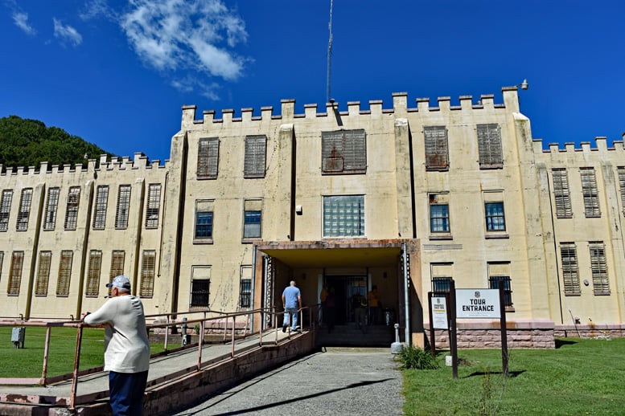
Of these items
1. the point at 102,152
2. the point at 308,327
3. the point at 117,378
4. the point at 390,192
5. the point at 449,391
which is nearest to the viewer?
the point at 117,378

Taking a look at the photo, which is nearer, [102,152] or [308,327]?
[308,327]

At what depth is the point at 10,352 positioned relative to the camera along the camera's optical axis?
1374 centimetres

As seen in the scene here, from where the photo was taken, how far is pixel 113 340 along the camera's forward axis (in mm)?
5469

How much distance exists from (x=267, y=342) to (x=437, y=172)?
12268mm

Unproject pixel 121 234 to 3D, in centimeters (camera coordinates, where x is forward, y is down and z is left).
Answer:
(2694, 143, 1042)

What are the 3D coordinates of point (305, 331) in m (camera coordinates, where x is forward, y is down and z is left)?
(17.00, 4.26, 0.25)

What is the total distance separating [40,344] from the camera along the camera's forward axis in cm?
1698

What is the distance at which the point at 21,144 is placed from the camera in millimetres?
52125

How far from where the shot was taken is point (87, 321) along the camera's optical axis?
5.33 meters

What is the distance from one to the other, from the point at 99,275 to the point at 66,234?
10.9ft

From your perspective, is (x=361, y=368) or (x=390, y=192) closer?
(x=361, y=368)

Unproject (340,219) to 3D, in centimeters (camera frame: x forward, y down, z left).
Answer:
(2216, 52, -127)

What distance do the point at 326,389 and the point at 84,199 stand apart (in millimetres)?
22686

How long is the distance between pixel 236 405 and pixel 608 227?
867 inches

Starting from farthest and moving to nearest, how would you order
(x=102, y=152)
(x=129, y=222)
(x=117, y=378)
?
(x=102, y=152)
(x=129, y=222)
(x=117, y=378)

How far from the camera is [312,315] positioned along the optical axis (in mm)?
19688

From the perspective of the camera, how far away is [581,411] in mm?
7328

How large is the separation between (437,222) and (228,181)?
986 centimetres

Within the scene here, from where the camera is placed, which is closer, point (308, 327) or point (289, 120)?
point (308, 327)

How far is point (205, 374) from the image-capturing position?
9102mm

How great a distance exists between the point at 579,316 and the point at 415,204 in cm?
959

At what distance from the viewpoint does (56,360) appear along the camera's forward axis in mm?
12195
